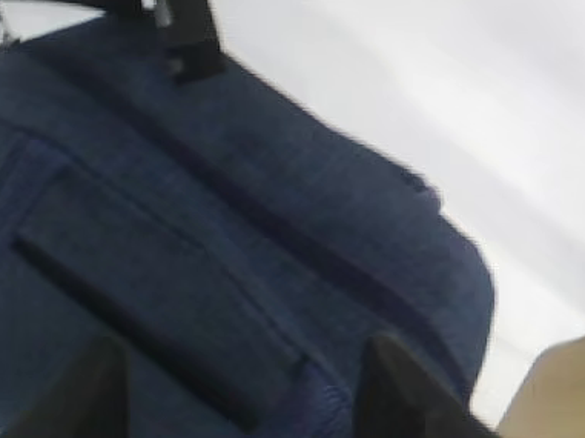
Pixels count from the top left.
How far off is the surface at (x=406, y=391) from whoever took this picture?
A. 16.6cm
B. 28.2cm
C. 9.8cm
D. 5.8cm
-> C. 9.8cm
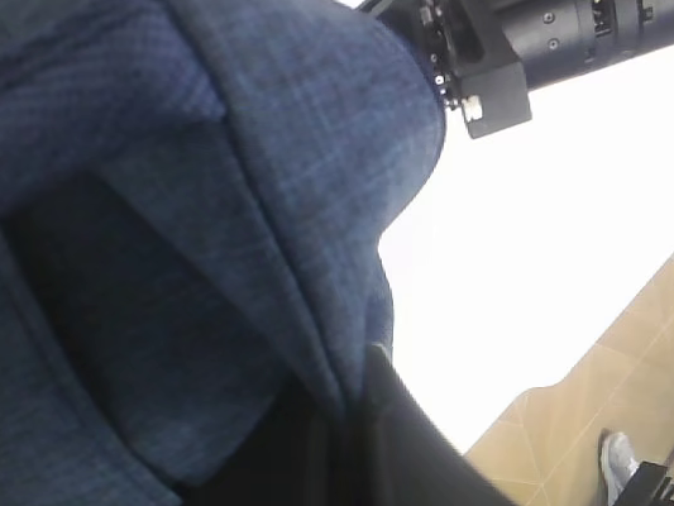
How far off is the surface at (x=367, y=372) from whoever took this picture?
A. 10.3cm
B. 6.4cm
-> A. 10.3cm
